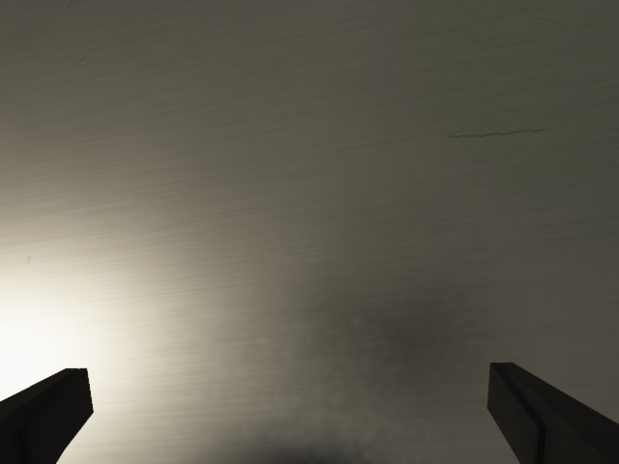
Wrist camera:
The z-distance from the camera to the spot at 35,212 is 0.235 metres.
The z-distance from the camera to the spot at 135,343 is 0.218 metres.
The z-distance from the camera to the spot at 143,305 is 0.219 metres.
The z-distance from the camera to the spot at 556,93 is 0.195 metres.
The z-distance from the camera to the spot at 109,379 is 0.218 metres.
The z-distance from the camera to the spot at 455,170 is 0.199 metres.
